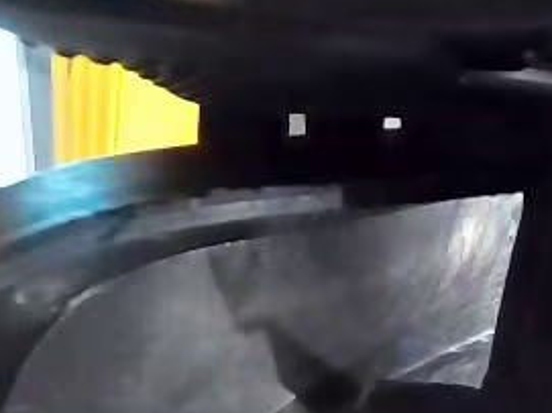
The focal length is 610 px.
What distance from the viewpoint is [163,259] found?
10.3cm

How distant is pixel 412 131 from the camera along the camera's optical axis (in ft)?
0.289

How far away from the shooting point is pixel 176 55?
0.234 feet

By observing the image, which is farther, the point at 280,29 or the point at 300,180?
the point at 300,180

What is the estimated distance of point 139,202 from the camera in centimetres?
9.7

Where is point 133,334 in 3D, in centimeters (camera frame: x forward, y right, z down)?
(10.9, -2.3, 2.2)

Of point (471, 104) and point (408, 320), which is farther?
point (408, 320)

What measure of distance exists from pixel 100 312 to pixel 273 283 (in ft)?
0.092

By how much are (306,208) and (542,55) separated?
0.044m

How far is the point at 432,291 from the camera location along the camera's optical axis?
4.63 inches

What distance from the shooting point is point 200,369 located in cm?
11.5

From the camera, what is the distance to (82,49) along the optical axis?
0.075 meters

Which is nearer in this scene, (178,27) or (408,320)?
(178,27)

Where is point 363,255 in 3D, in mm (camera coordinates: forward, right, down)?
(112, 16, 9)

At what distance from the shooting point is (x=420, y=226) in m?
0.110

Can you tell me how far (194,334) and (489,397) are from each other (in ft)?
0.173

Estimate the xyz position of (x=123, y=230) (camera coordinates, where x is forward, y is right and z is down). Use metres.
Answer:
(0.097, -0.022, 0.004)

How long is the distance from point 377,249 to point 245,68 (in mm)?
51

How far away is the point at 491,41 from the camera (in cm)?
6.0

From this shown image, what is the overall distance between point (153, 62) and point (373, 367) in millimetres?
77

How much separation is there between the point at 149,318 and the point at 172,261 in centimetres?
1.2
